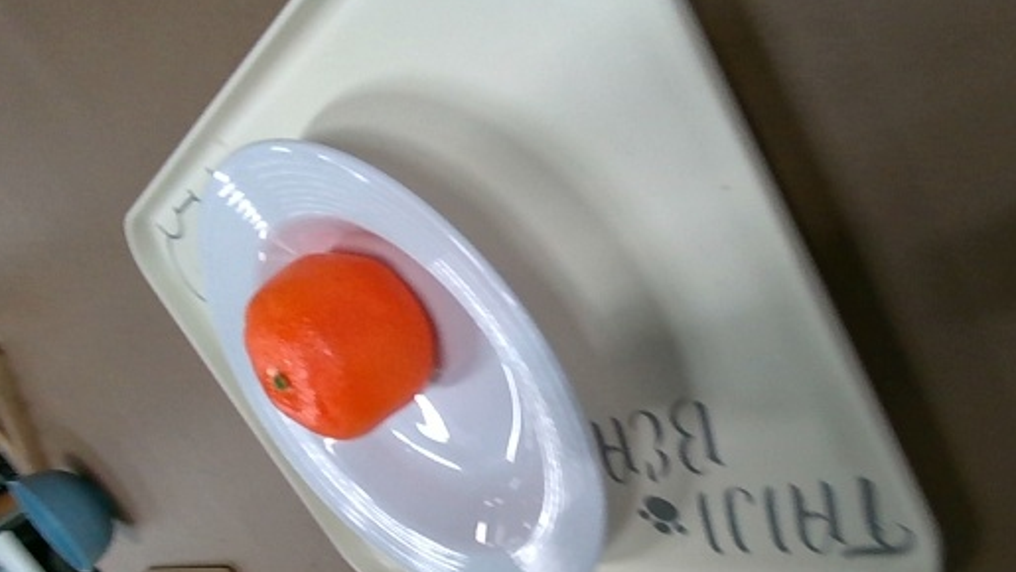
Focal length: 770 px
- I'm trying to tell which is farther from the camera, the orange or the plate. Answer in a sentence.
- The farther one is the plate.
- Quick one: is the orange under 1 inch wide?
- no
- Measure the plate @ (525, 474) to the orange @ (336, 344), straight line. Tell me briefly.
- Looks like 3.9 inches.
